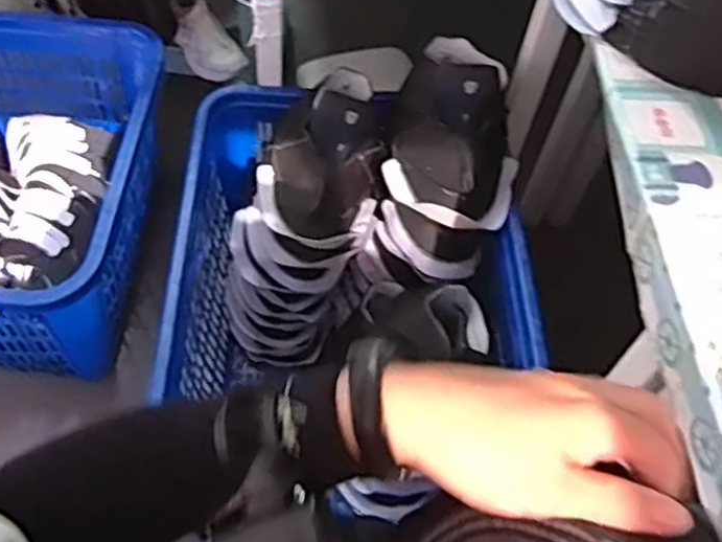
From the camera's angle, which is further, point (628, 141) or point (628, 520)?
point (628, 141)

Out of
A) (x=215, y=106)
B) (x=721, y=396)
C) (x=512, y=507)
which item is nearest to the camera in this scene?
(x=512, y=507)

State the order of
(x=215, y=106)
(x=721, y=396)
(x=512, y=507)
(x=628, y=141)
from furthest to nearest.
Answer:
1. (x=215, y=106)
2. (x=628, y=141)
3. (x=721, y=396)
4. (x=512, y=507)

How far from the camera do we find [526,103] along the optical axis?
117.9 cm

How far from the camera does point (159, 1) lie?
126.7 centimetres

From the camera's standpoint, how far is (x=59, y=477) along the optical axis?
427mm

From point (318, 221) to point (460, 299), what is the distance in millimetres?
255

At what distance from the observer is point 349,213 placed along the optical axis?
1194mm

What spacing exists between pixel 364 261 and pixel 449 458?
0.95m

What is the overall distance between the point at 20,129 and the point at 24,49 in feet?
0.54

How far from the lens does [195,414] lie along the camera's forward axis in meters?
0.41

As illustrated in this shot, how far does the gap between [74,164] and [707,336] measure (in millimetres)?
1114

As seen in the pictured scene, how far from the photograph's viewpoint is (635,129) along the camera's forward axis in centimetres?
75.7

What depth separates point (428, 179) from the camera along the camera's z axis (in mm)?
1137

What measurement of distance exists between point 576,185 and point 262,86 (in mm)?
688

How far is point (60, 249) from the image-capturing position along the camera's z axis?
1290 millimetres

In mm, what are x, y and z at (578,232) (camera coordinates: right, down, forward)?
(442, -92, 1655)

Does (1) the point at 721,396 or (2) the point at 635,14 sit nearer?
(1) the point at 721,396

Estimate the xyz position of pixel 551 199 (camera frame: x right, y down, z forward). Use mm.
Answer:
(364, -152, 1541)

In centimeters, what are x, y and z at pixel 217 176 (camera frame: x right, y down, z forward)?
(-25.8, -17.1, 129.5)

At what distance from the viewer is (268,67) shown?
1222mm

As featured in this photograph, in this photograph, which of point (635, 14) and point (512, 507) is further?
point (635, 14)

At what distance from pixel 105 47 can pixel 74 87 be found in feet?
0.42
